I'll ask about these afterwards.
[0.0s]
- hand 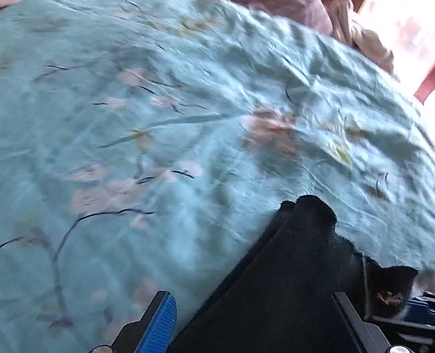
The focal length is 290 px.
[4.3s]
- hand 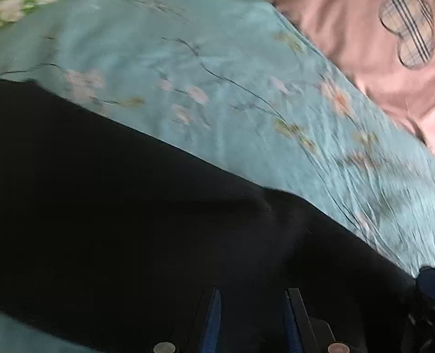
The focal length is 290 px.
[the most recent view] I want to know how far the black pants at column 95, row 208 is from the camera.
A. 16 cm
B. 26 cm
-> A
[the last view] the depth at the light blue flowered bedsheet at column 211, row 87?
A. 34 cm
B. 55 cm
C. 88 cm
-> A
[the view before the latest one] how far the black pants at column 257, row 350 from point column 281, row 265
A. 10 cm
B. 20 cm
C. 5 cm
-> C
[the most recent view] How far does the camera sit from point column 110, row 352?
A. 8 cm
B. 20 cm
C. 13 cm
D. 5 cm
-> C
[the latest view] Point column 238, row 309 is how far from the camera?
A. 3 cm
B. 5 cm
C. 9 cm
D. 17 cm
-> D
